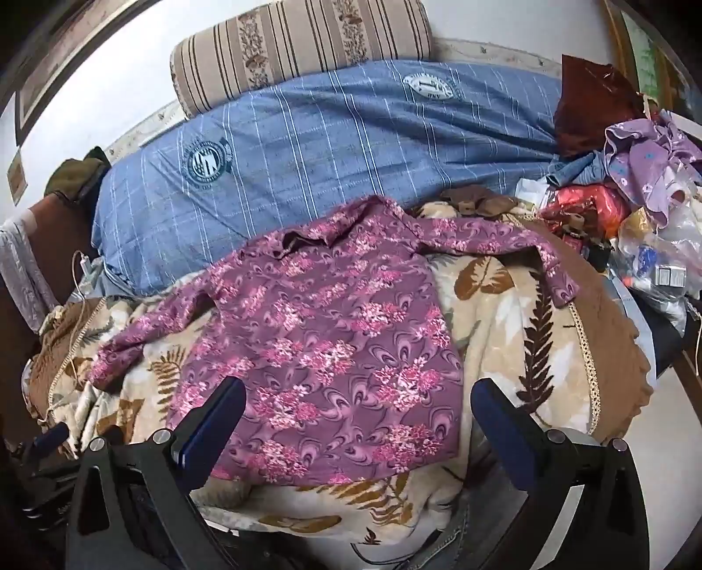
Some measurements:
I'm wondering how far the surface at [185, 230] is from the surface at [340, 71].
=> My estimate is 52.3 cm.
Range to the surface at [363, 92]?
=> That's 48.1 cm.
From where the camera stands, is the surface at [185, 230] or the surface at [189, 312] closer?
=> The surface at [189, 312].
What distance separates the surface at [418, 107] from the camera?
=> Approximately 50.9 cm.
What distance separates the surface at [255, 173] from the camera?
=> About 54.4 cm.
Compute the depth of the surface at [340, 71] in camera coordinates.
=> Roughly 44.7 cm.
